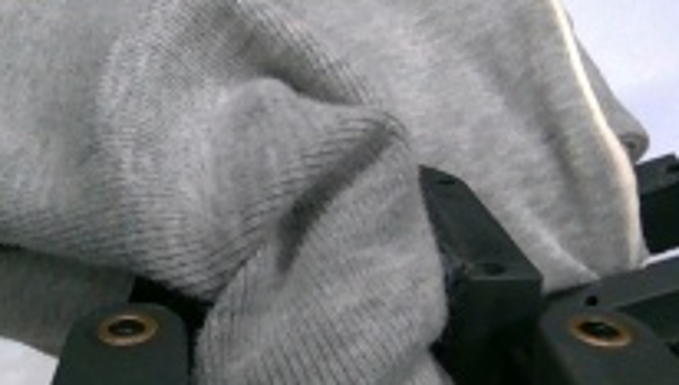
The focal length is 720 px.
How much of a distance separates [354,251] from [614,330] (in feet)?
0.093

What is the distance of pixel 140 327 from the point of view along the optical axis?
0.075 metres

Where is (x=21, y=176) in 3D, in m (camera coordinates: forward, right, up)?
(0.084, -0.039, 0.002)

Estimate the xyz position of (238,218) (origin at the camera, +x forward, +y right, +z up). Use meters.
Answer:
(0.081, -0.012, -0.003)

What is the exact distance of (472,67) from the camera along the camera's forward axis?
153 mm

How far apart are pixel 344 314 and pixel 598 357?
25mm

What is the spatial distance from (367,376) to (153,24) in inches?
1.94

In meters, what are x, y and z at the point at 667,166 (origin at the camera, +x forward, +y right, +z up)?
(0.167, 0.073, 0.006)

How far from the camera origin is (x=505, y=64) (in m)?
0.151

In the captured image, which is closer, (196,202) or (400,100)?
(196,202)

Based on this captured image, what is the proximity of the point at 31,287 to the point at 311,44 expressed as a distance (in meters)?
0.054

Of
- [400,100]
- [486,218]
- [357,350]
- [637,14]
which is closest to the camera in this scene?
[357,350]

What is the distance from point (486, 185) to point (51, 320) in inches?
3.30

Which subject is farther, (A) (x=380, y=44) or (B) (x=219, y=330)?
(A) (x=380, y=44)

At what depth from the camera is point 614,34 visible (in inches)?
17.36

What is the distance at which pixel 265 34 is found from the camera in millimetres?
91

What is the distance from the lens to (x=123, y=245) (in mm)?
79

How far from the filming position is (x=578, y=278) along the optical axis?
0.471ft

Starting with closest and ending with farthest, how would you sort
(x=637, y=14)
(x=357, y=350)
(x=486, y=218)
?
(x=357, y=350) → (x=486, y=218) → (x=637, y=14)

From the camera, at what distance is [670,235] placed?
17.0 cm

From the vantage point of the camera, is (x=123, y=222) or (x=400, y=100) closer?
(x=123, y=222)

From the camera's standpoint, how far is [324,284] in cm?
7.8

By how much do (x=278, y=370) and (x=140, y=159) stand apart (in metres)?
0.029
